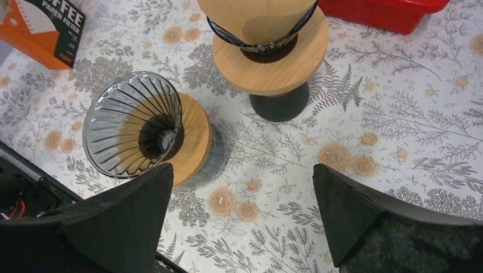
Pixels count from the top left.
Prompt: What depth does the camera see the brown coffee filter near [256, 12] at? Report lengths in cm. Round it.
Response: Around 18 cm

Prompt: Give the horizontal offset in the image from the fingertips to the brown coffee filter near [256, 12]. Report lengths in cm. Round it.
Response: 1 cm right

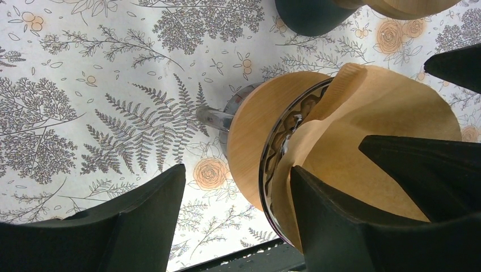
Prompt: What depth does the camera see the wooden collar near [252, 142] at? Report lengths in cm. Round it.
Response: Around 18 cm

Prompt: Give the horizontal offset in the image from the fingertips to the wooden collar near [252, 142]. Report lengths in cm. Round it.
Response: 1 cm right

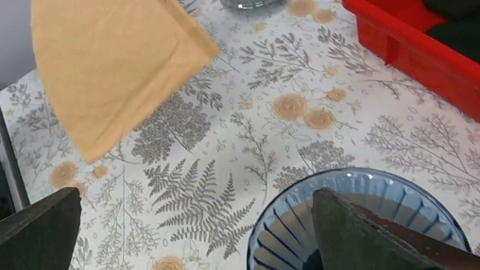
Prompt: What depth does the camera see the filter near [110, 48] at? Report lengths in cm. Round it.
Response: Around 24 cm

Prompt: Give the horizontal offset in the image from the fingertips to the dripper near [294, 265]. Report lengths in cm. Round it.
Response: 5 cm right

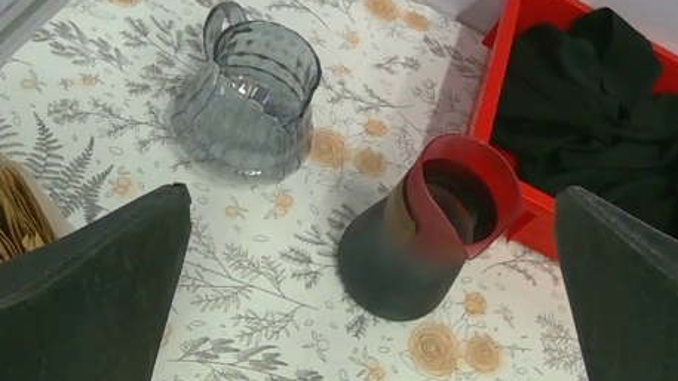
Prompt: What depth does the camera see the red-and-black vessel at? Report lengths in cm. Round it.
Response: Around 38 cm

Prompt: Give the horizontal offset in the image from the fingertips to the red-and-black vessel. Report lengths in cm. Round it.
Response: 3 cm right

